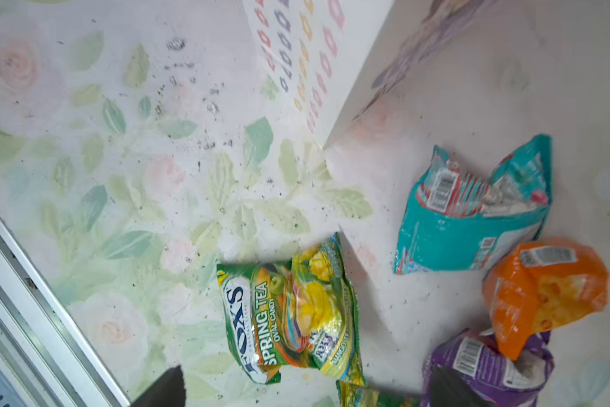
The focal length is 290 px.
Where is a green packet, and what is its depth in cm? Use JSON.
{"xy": [291, 315], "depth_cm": 24.8}
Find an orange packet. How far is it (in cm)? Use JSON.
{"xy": [545, 286], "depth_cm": 26.2}
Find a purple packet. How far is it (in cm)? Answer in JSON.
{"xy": [508, 383], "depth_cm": 24.9}
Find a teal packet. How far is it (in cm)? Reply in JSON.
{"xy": [468, 217], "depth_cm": 25.4}
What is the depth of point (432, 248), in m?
0.280
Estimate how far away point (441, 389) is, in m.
0.083
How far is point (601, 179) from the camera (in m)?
0.324
